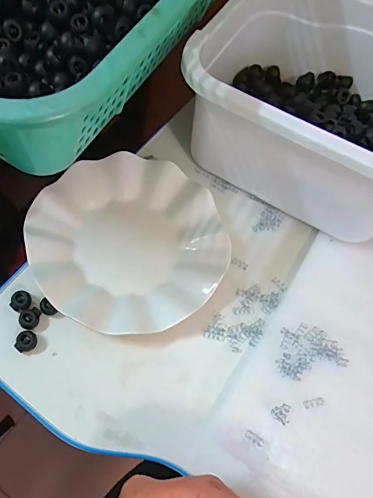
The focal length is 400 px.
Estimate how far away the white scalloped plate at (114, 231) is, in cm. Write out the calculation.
Edges: (24, 242), (231, 242)
Real span ≈ 19.8 cm
Apparent span = 231 − 24 = 207 px
Distance from the camera = focal length × real span / apparent span = 400 × 19.8 / 207 = 38.3 cm
